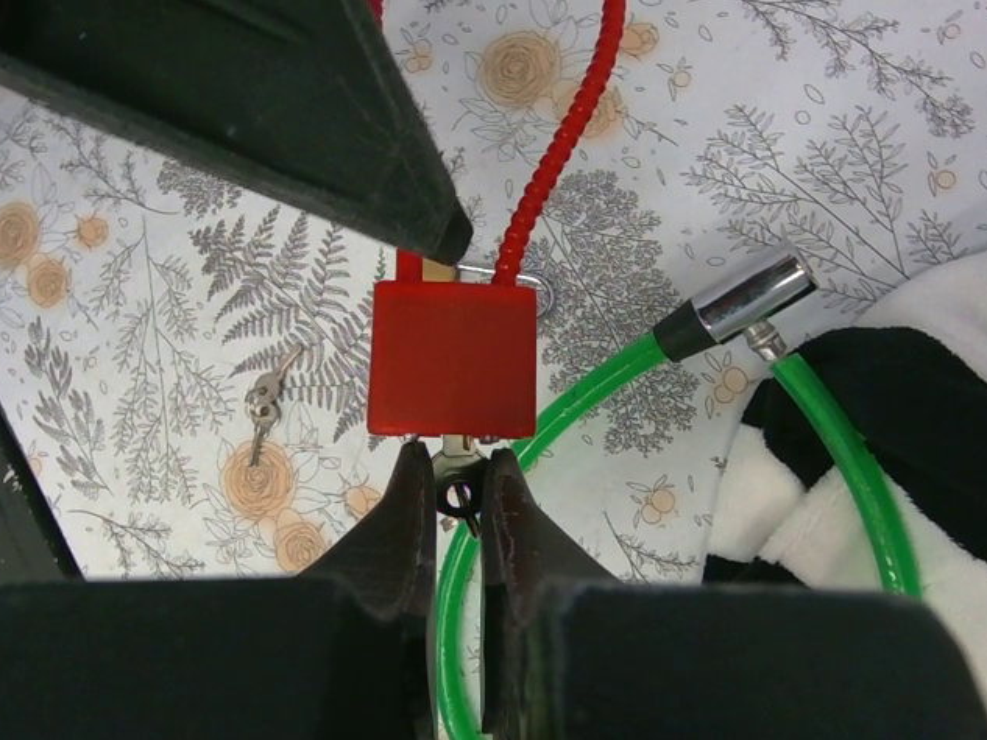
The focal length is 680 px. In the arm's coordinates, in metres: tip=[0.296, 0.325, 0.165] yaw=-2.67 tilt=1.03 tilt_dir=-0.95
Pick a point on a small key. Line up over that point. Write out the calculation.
Small key: pixel (265, 387)
Going straight down, the gripper lands at: (553, 464)
Offset right in the picture ≈ -0.142 m
Offset up in the picture ≈ 0.039 m
Picture right, in the arm's axes = (cos(yaw), sin(yaw)) = (cos(-2.67), sin(-2.67)) = (-0.891, -0.454)
Picture up, in the arm's axes = (-sin(yaw), cos(yaw)) = (0.454, -0.891)
Move = offset right · picture right + offset up · picture up = -0.142 · (-0.891, -0.454) + 0.039 · (0.454, -0.891) = (0.144, 0.030) m
Target = tip + move = (0.296, 0.325) + (0.144, 0.030) = (0.440, 0.355) m
Distance to move = √(0.144² + 0.030²) = 0.147 m
Lined up before moving (within 0.02 m)? 0.147 ≥ 0.02, so no
